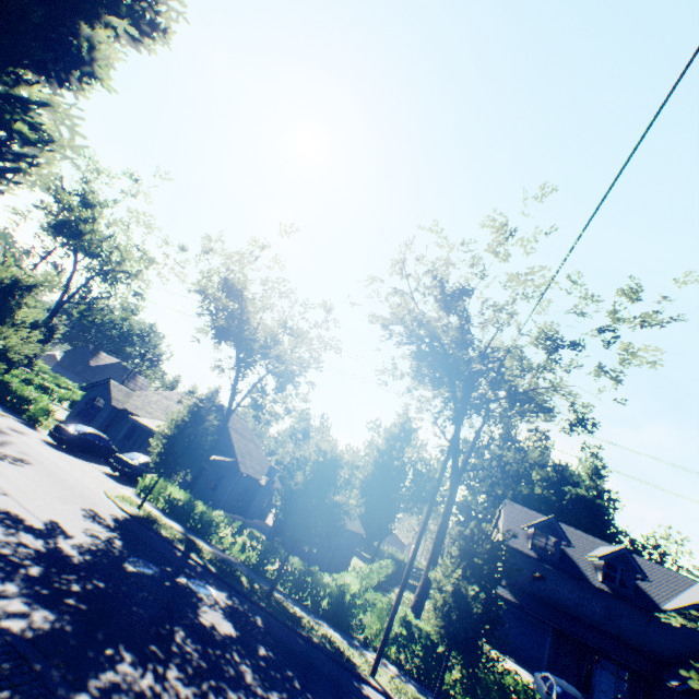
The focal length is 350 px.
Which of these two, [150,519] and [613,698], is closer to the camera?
[150,519]

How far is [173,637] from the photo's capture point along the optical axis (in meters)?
8.68

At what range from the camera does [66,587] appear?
841cm

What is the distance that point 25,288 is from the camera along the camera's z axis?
10.7m

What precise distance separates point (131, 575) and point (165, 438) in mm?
8406

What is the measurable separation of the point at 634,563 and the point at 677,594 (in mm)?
5008

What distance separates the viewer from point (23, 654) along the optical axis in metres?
5.95

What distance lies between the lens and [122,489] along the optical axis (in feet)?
63.8

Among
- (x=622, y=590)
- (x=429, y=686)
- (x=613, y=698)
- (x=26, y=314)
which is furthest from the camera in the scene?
(x=622, y=590)

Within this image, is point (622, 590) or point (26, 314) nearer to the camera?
point (26, 314)

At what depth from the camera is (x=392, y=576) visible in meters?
42.6

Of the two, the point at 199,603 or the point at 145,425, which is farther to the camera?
the point at 145,425

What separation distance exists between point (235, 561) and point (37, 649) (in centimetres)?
1201

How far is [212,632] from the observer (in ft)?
32.3

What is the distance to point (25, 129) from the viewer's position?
23.6 feet

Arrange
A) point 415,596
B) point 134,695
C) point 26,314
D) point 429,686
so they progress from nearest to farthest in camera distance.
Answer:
point 134,695, point 26,314, point 429,686, point 415,596

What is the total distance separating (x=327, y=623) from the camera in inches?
602

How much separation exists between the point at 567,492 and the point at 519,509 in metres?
33.8

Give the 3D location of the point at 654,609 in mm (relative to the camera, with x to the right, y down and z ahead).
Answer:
(21740, 18551, 24891)

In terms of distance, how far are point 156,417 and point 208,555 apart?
23183 mm

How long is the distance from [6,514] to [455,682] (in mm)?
16974

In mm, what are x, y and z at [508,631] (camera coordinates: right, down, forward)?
(11701, 20789, 25734)

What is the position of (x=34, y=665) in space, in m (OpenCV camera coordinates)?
(-5.27, 5.29, 5.85)
